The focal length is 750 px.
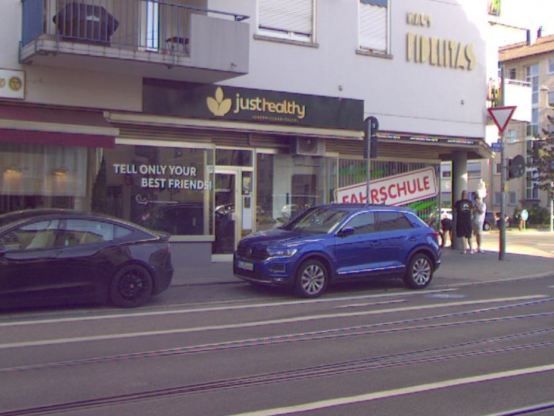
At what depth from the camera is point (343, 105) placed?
18501 millimetres

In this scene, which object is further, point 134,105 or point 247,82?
point 247,82

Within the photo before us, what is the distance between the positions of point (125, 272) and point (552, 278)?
343 inches

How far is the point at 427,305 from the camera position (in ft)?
34.9

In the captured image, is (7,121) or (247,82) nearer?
(7,121)

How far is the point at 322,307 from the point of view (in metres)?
10.8

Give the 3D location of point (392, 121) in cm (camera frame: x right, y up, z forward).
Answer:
(294, 215, 1941)

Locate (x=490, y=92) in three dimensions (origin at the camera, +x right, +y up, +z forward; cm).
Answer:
(692, 363, 2463)

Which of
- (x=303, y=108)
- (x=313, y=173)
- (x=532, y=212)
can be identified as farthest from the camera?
(x=532, y=212)

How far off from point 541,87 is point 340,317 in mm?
62313

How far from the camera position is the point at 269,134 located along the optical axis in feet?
61.3

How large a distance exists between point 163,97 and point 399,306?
752 cm

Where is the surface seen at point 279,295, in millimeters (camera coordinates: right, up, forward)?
(19, -1387, 12456)

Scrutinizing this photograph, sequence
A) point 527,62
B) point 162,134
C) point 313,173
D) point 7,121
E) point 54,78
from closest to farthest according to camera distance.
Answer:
1. point 7,121
2. point 54,78
3. point 162,134
4. point 313,173
5. point 527,62

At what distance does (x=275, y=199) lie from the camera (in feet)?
64.3

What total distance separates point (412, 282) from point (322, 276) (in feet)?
7.35

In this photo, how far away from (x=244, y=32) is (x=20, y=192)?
6176 mm

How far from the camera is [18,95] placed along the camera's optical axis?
45.9 feet

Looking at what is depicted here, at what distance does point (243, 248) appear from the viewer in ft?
42.9

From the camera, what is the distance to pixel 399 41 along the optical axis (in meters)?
19.5

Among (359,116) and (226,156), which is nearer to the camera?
(359,116)

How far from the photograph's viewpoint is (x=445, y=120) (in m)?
20.6

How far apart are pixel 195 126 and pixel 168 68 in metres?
2.11
